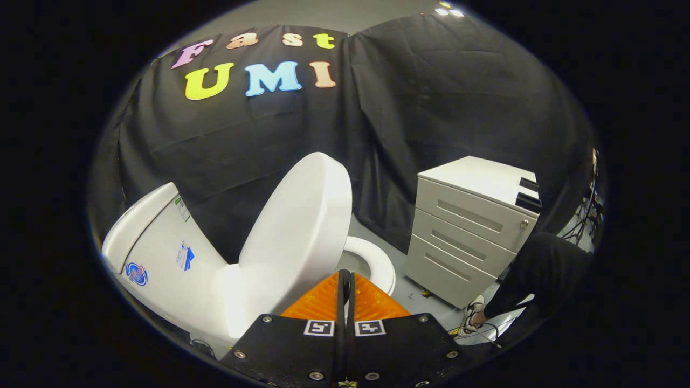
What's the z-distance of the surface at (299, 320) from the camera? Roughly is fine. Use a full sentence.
Seen from the camera, the surface at (299, 320) lies at a depth of 7 cm.
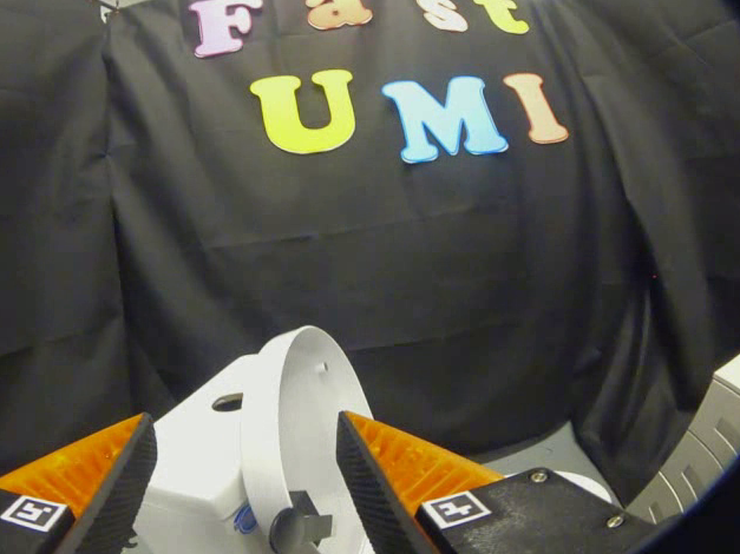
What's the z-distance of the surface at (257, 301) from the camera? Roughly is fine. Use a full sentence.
Seen from the camera, the surface at (257, 301) lies at a depth of 102 cm.
